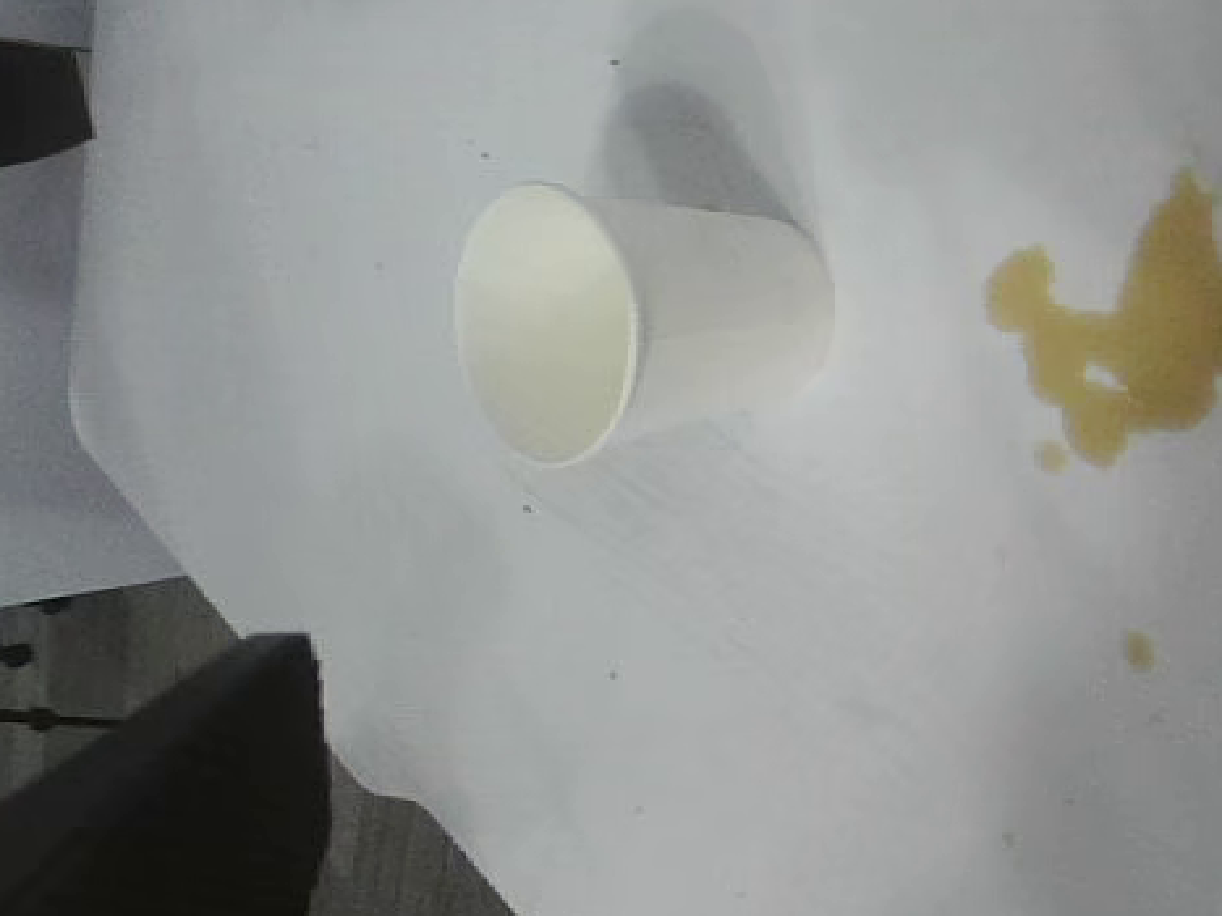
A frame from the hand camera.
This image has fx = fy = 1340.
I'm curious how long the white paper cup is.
Around 0.097 metres.
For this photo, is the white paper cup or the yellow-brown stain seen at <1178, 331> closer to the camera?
The yellow-brown stain.
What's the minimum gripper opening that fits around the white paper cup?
Around 0.054 metres.
